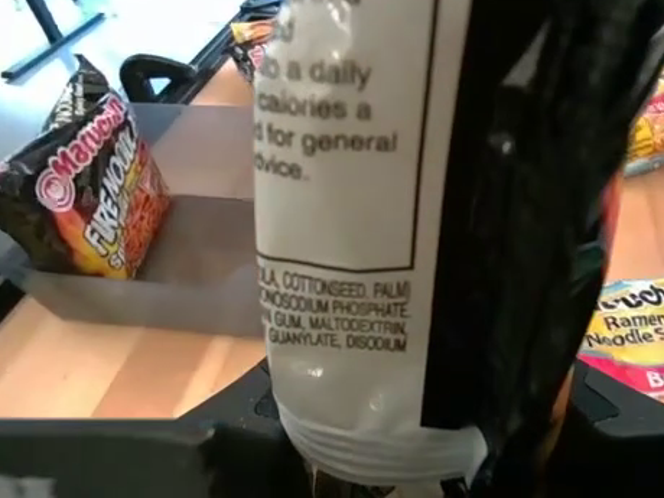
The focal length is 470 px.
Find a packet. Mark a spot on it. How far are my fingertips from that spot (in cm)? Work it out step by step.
Where the fingertips would meet: pixel (405, 324), depth ~ 11.0 cm
Packet: pixel (74, 195), depth ~ 26.0 cm
Ahead = object depth - fingertip depth = 26.0 - 11.0 = 15.0 cm
Right of the fingertips ~ -17.1 cm
Down from the fingertips ~ -4.6 cm
Straight-line distance = sqrt(ahead**2 + right**2 + down**2) = sqrt(15.0**2 + (-17.1)**2 + (-4.6)**2) = 23.2 cm
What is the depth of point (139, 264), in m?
0.321
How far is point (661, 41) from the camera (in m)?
0.044
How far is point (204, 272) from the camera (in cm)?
33.2
